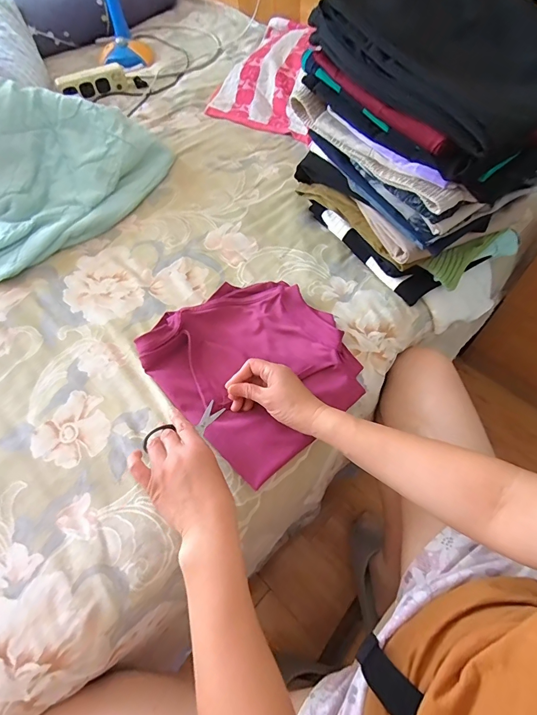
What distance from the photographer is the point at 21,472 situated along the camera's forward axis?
0.51m

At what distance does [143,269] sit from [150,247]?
50 mm

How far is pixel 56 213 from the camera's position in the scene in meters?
0.70

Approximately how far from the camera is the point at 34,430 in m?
0.54

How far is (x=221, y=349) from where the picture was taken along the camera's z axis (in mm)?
590

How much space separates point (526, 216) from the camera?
71.6cm

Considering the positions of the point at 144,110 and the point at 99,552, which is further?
the point at 144,110

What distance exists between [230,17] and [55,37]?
1.698ft

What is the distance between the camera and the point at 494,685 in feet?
0.95

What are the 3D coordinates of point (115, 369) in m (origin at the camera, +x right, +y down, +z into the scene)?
(-0.235, 0.019, 0.586)

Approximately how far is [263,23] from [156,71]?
34.2 centimetres

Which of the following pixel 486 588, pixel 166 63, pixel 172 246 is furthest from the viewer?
pixel 166 63

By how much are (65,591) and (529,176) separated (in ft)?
2.54

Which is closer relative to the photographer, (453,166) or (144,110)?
(453,166)

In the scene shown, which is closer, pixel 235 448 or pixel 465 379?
pixel 235 448

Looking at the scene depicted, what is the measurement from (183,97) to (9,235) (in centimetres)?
60.2

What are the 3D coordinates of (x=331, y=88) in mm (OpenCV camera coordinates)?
(85, -365, 515)

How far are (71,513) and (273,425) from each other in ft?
0.92

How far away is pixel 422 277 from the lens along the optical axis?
2.030ft

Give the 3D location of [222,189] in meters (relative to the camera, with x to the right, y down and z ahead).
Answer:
(-0.096, -0.349, 0.791)

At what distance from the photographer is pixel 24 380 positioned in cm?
58.8

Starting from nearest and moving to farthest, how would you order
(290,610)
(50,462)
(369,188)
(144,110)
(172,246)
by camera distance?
(50,462) → (369,188) → (172,246) → (290,610) → (144,110)

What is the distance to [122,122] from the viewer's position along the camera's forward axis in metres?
0.78
